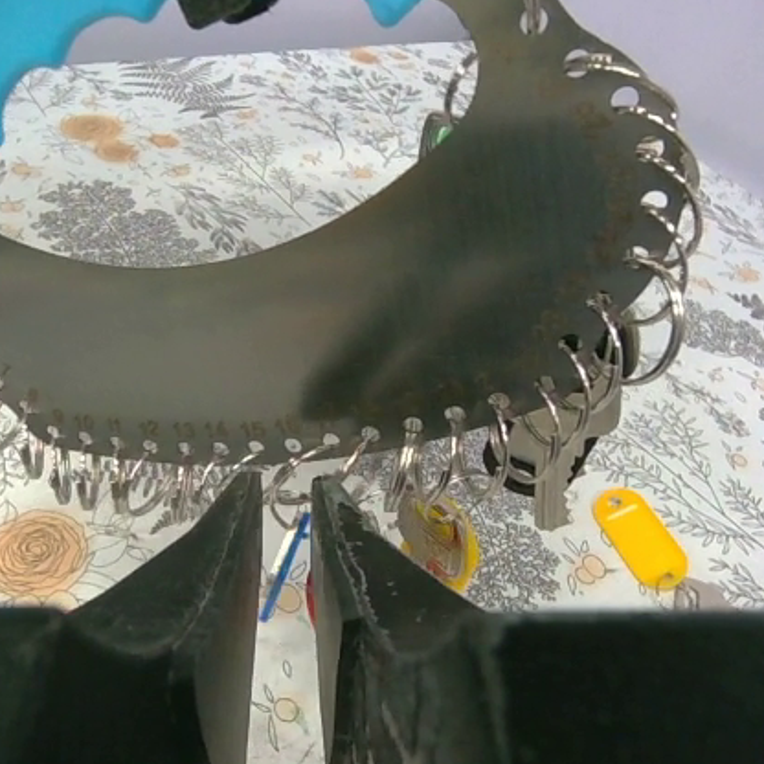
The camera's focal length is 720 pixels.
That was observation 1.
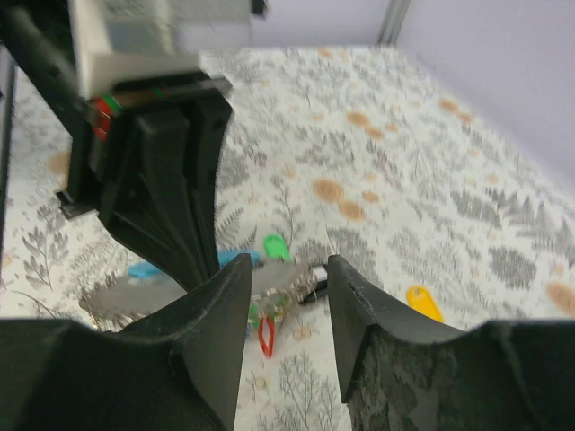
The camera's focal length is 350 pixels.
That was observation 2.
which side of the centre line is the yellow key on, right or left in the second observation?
Right.
